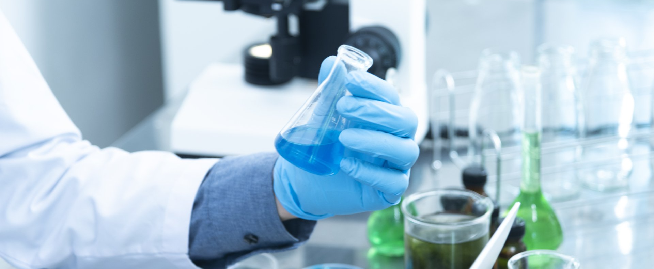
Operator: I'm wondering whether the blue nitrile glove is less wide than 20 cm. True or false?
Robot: True.
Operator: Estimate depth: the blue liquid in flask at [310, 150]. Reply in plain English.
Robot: Maybe 73.1 cm.
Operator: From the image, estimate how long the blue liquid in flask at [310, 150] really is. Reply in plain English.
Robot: close to 5.2 cm
